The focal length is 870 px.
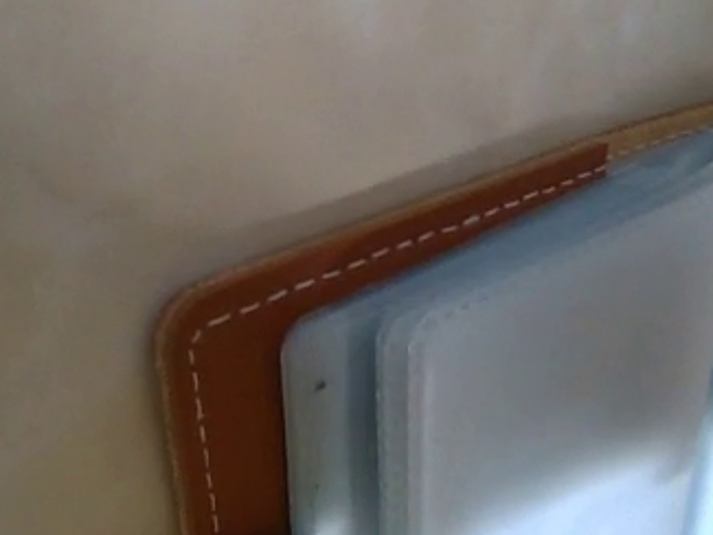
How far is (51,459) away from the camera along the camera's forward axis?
2.89 inches

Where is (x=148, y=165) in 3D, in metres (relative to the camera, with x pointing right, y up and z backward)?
(-0.017, 0.008, -0.069)

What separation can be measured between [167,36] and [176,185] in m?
0.01

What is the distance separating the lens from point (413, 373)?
0.08 metres

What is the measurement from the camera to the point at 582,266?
0.307 ft

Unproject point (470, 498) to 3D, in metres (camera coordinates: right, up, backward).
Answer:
(0.012, -0.025, -0.095)

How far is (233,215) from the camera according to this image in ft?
0.25

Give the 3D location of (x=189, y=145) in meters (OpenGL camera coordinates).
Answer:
(-0.014, 0.010, -0.071)

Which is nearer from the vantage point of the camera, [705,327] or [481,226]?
[481,226]

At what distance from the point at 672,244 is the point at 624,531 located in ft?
0.15

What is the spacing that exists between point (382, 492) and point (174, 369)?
2.7cm

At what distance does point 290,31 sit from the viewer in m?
0.07

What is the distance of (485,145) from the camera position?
94 mm

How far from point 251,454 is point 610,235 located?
0.04 m

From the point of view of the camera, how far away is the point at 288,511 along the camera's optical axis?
0.09 metres

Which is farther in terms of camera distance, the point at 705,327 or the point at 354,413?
the point at 705,327

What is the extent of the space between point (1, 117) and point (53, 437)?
2.8cm

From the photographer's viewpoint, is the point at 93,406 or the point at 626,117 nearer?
the point at 93,406

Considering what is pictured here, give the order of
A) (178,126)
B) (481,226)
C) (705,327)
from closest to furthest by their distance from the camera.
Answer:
(178,126)
(481,226)
(705,327)

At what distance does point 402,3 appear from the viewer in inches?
3.14

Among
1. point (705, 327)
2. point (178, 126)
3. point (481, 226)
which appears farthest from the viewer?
point (705, 327)

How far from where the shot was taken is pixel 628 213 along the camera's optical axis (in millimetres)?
98

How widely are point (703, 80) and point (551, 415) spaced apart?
50 mm
